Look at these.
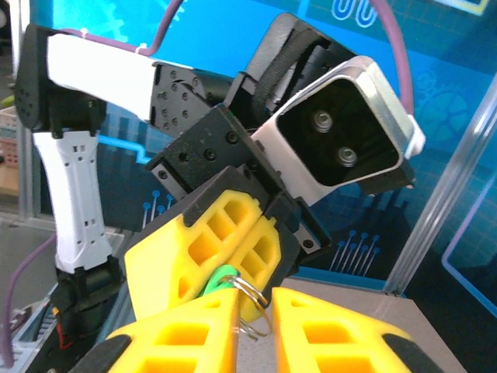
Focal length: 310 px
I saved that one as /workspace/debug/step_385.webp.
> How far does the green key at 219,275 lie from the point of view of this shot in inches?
4.2
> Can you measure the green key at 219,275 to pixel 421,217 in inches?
34.7
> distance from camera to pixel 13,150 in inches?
32.6
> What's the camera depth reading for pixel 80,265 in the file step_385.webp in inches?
16.7
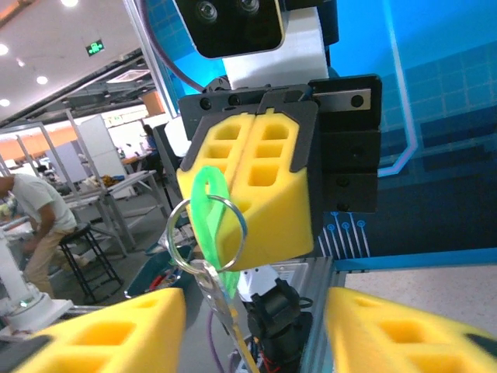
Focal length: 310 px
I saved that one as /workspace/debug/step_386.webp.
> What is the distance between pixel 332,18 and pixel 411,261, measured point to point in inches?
26.0
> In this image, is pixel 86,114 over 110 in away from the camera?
yes
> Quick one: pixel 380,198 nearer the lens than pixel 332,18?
no
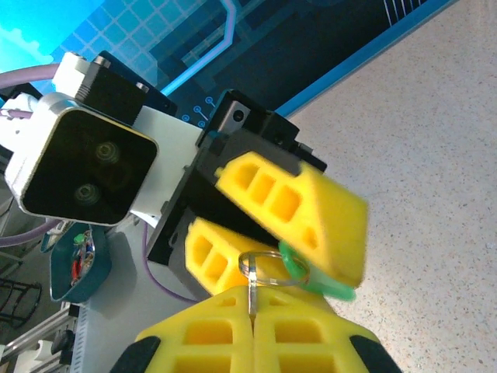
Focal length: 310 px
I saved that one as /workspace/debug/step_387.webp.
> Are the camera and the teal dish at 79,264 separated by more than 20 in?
yes
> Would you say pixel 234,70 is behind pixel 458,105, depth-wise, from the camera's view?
yes
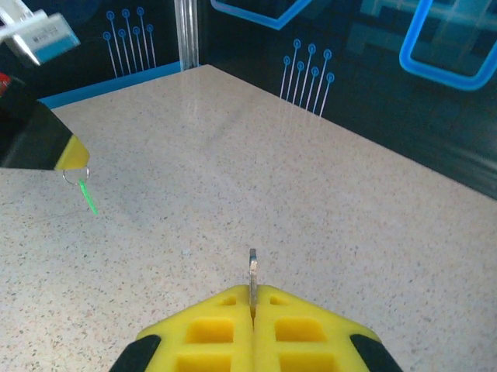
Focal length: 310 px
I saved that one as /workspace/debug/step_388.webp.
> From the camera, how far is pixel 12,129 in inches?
9.0
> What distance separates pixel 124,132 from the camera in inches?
21.9
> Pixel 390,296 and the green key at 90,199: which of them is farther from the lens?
green key at 90,199
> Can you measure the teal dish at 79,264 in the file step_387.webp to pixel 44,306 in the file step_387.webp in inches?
83.8
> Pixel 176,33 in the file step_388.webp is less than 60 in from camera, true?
yes
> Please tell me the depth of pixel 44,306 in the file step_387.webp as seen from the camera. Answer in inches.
96.6
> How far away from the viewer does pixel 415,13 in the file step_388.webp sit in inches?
17.9
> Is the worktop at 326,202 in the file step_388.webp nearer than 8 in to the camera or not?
no
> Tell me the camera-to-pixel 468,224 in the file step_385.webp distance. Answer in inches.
29.0
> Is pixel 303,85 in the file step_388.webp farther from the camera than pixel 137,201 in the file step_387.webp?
yes
